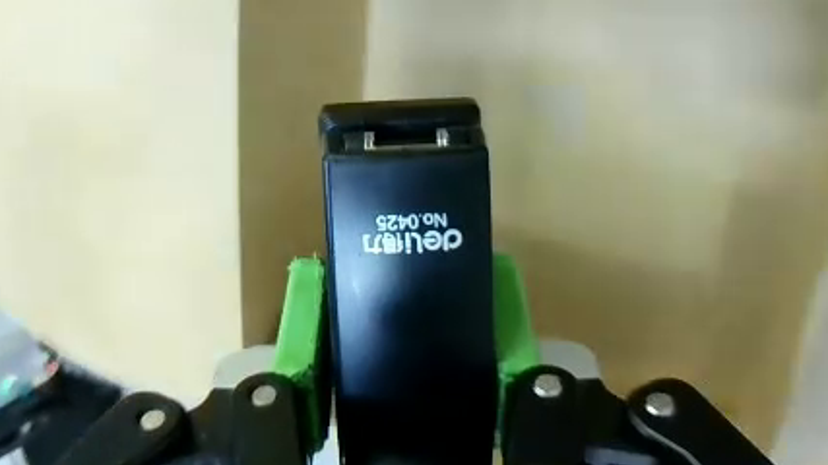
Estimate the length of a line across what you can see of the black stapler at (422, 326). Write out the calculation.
Real size ≈ 2.7 cm
Edges: (329, 330), (494, 323)
Apparent size = sqrt((494 - 329)^2 + (330 - 323)^2) = 165 px
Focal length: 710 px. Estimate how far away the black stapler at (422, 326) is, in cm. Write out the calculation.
Distance = focal length * real size / apparent size = 710 * 2.7 / 165 = 11.6 cm
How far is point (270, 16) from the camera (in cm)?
23.1
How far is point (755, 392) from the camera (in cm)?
23.8
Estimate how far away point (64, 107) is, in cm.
26.4
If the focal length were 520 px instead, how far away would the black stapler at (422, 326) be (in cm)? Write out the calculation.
Distance = focal length * real size / apparent size = 520 * 2.7 / 165 = 8.5 cm
